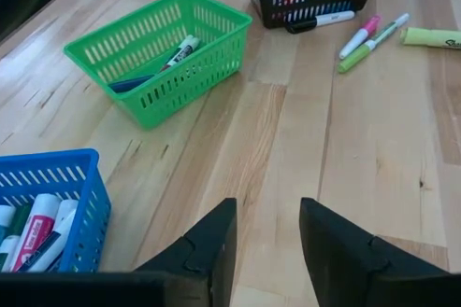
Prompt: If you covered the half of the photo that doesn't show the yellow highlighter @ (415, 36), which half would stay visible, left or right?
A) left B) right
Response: B

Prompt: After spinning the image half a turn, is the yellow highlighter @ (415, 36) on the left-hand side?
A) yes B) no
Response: A

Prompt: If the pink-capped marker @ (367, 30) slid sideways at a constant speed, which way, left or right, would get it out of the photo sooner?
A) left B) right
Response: B

